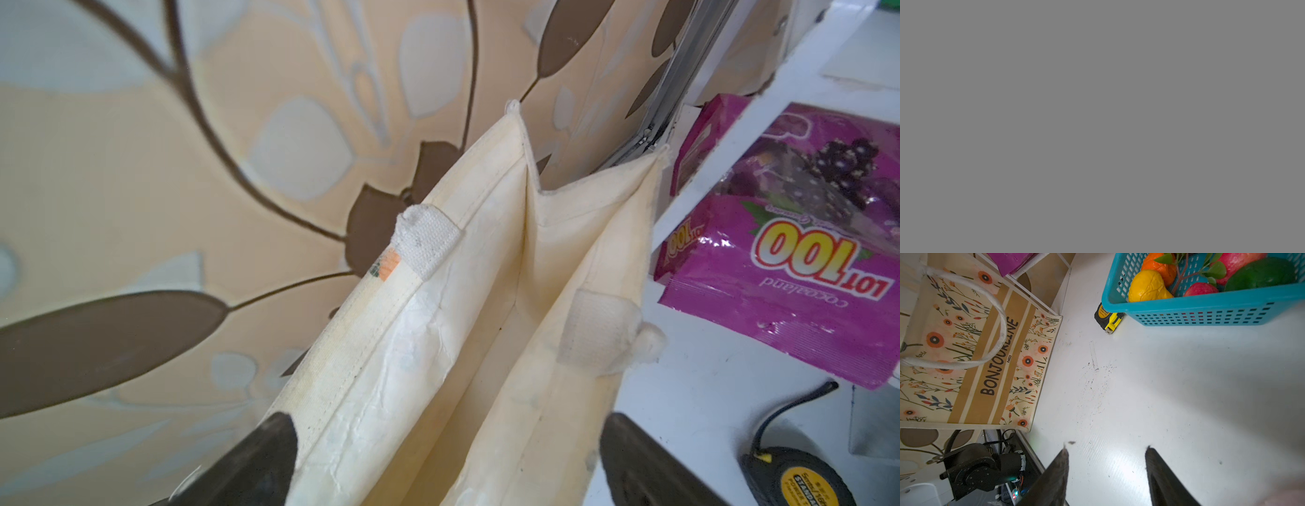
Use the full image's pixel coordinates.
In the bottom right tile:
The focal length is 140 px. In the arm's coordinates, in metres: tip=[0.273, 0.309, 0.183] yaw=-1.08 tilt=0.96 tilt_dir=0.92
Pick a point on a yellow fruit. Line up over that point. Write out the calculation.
Yellow fruit: at (1147, 286)
Going straight down, the gripper lands at: (1158, 444)
Error right in the image ≈ 0.028 m, ignoring height (the point only appears left of the landing spot because of the viewpoint)
Error up in the image ≈ 0.223 m
Image right, in the arm's axes = (cos(yaw), sin(yaw)) = (cos(-1.08), sin(-1.08)) = (0.471, -0.882)
Image up, in the arm's axes = (-sin(yaw), cos(yaw)) = (0.882, 0.471)
Move = error right · image right + error up · image up = 0.028 · (0.471, -0.882) + 0.223 · (0.882, 0.471) = (0.210, 0.080) m
New position = tip + move = (0.273, 0.309) + (0.210, 0.080) = (0.483, 0.389) m
Distance to move = √(0.210² + 0.080²) = 0.225 m
Lined up before the move (within 0.02 m)? 0.225 ≥ 0.02, so no
